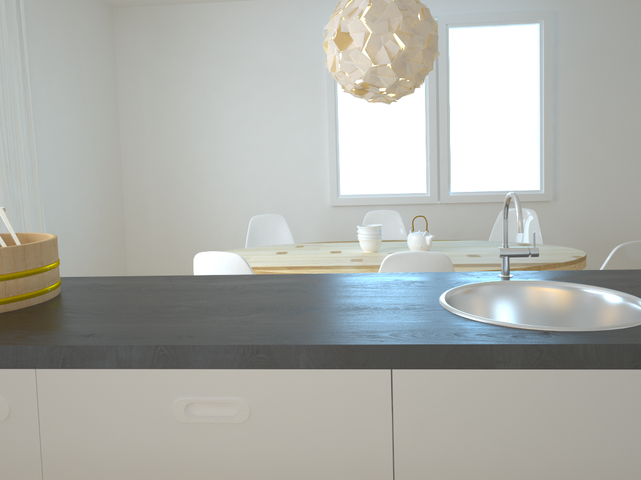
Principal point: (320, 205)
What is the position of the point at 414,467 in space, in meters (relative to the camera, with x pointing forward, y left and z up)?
(0.90, -0.15, -0.43)

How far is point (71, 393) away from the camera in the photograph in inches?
36.8

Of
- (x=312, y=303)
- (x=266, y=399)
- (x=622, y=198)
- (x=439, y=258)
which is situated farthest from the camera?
(x=622, y=198)

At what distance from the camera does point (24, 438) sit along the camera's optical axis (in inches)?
37.3

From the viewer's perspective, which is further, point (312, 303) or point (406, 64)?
point (406, 64)

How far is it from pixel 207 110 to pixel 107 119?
845 millimetres

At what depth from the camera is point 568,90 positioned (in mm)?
4656

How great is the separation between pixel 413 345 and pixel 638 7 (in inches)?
189

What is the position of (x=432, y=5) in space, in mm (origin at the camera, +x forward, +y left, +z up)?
(4695, -952, 1696)

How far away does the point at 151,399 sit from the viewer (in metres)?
0.93

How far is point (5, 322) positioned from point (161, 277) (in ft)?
1.52

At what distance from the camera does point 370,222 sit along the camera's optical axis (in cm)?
418

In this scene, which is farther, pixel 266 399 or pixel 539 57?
pixel 539 57

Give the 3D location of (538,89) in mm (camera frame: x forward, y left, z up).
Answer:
(4685, -1845, 977)

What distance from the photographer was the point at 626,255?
7.34 feet

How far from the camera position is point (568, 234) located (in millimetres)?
4738

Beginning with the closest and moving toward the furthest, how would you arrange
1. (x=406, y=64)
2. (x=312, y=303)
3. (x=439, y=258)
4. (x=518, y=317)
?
(x=312, y=303) < (x=518, y=317) < (x=439, y=258) < (x=406, y=64)

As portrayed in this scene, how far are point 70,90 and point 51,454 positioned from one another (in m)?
3.74

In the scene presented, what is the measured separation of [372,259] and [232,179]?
7.35 ft

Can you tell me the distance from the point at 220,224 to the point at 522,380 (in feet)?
14.0

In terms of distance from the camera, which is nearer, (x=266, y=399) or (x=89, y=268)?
(x=266, y=399)

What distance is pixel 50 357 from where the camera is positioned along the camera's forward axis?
0.93 metres

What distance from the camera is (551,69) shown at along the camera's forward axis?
465cm
